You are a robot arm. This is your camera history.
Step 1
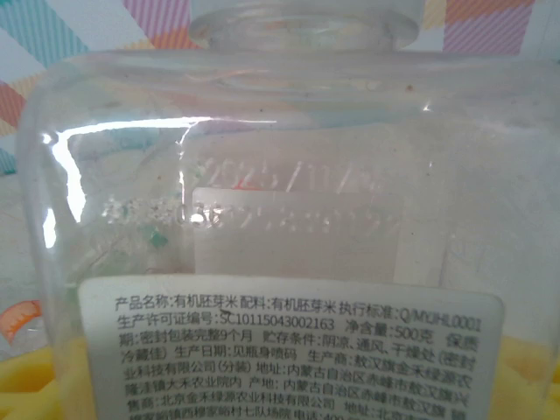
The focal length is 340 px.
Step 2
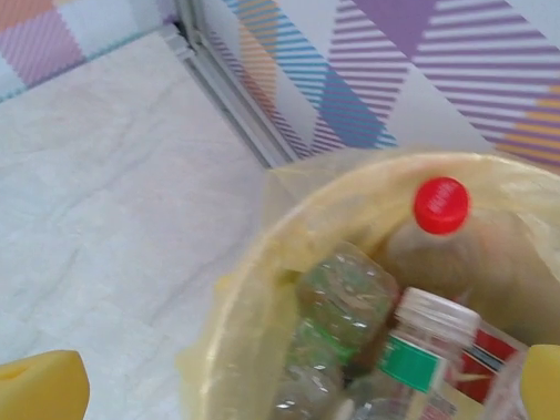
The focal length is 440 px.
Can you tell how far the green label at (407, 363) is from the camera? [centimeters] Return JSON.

{"value_cm": 21.5}

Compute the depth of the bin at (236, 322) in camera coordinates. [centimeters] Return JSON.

{"value_cm": 20.8}

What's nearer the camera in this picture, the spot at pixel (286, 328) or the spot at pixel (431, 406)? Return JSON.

{"value": "spot at pixel (431, 406)"}

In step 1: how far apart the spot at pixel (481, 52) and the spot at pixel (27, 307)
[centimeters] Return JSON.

{"value_cm": 66.3}

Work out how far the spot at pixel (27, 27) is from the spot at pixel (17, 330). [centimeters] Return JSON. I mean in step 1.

{"value_cm": 38.1}

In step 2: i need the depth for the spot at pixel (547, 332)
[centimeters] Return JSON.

{"value_cm": 30.5}

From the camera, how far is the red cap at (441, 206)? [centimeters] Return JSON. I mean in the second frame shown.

{"value_cm": 22.8}

